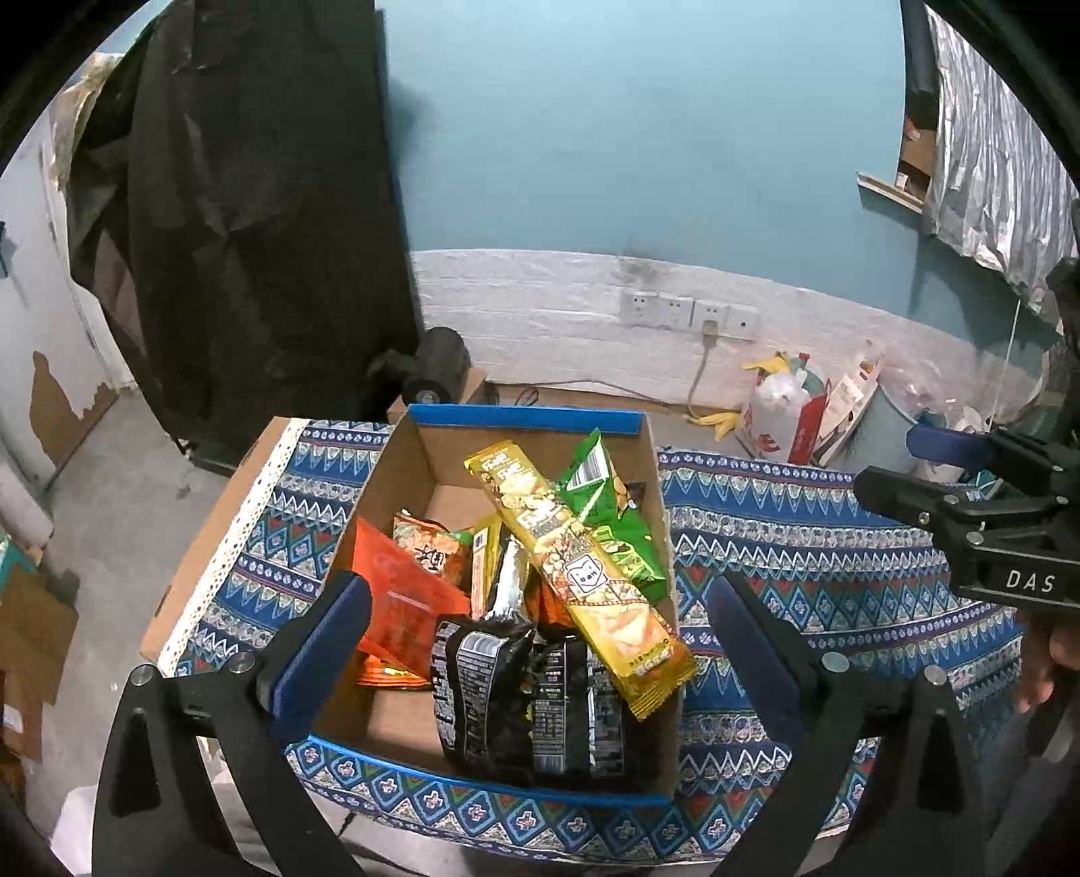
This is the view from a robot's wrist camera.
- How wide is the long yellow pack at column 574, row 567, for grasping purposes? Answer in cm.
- around 3.9 centimeters
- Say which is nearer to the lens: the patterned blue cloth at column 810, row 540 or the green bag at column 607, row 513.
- the green bag
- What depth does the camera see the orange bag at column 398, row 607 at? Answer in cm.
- around 22.8 centimeters
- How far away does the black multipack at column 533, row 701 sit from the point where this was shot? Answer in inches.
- around 8.0 inches
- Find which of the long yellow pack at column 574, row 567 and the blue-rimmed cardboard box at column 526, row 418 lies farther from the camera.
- the blue-rimmed cardboard box
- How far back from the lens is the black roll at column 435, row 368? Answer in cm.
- around 89.3 centimeters
